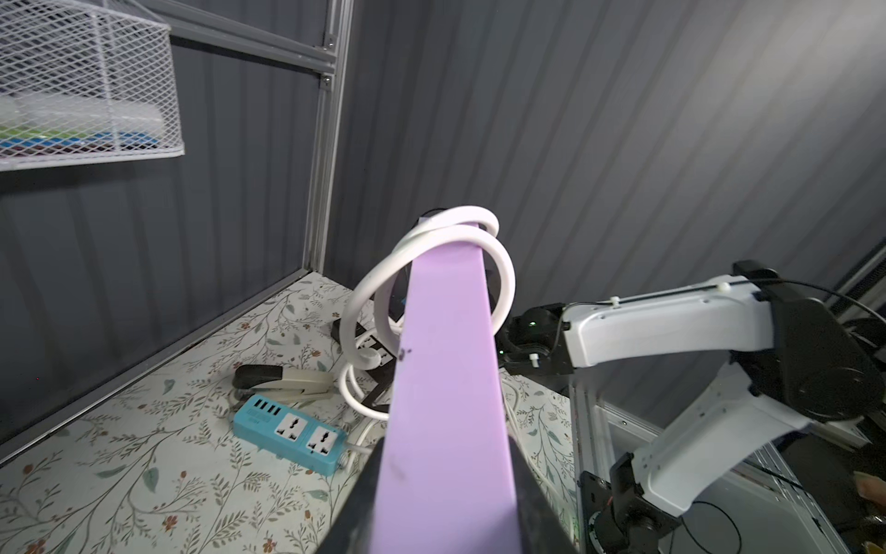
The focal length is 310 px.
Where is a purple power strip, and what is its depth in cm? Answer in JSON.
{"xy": [444, 493], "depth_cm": 6.5}
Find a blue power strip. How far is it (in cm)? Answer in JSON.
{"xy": [284, 431], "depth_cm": 44.2}
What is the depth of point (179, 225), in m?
0.48
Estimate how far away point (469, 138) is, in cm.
61.3
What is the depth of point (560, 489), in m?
0.53
